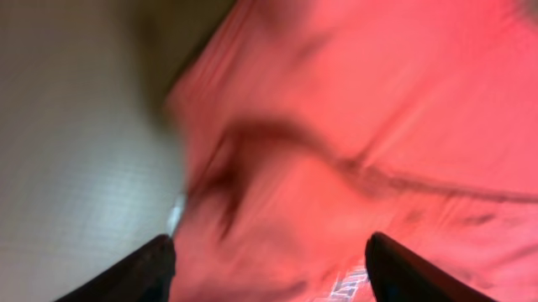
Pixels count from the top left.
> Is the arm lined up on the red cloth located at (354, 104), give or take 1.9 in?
No
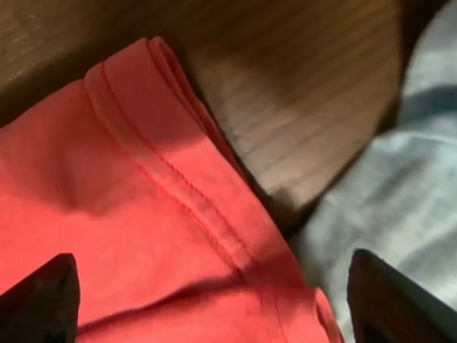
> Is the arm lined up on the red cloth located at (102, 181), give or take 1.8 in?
Yes
